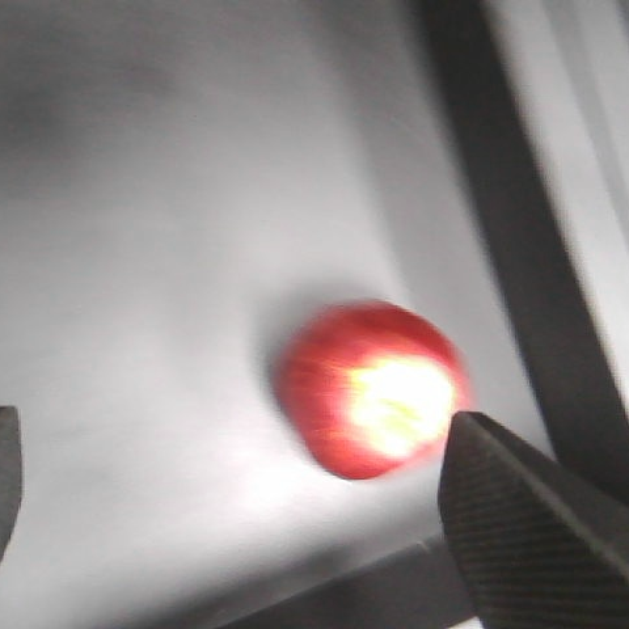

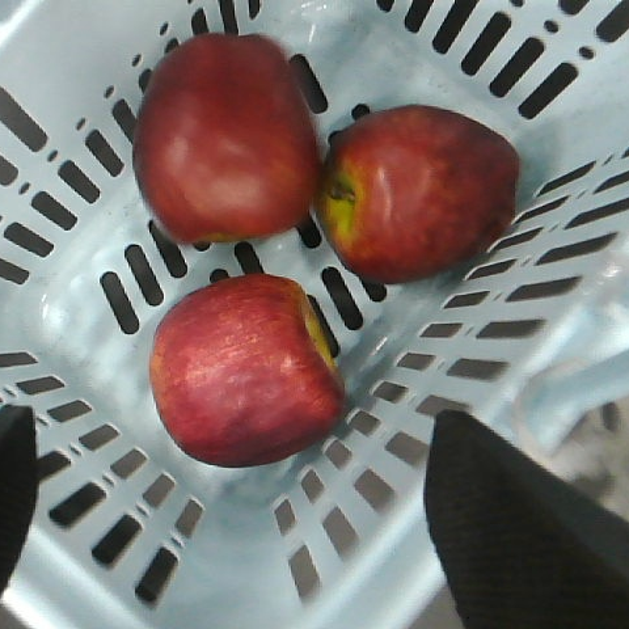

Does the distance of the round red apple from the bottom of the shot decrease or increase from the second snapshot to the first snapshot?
decrease

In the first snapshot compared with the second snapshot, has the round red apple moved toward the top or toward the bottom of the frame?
toward the bottom

